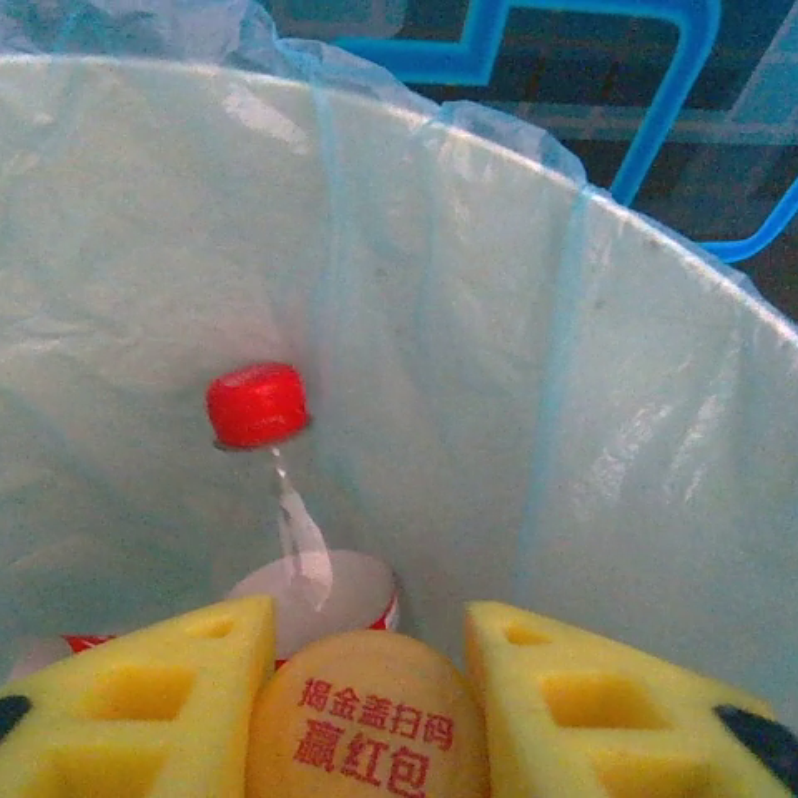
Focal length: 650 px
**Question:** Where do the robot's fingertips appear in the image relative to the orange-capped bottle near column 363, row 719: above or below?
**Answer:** above

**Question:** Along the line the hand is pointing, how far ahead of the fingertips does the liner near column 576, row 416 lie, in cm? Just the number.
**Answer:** 6.5

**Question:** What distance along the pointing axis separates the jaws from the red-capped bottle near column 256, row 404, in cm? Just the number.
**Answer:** 10.8

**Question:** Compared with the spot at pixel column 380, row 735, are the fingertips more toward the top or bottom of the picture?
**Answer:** top

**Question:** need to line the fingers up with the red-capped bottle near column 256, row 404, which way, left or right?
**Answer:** left

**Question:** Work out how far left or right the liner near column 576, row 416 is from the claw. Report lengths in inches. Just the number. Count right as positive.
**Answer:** 1.9

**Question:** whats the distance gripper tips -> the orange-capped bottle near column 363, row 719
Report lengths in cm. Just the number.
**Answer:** 1.7

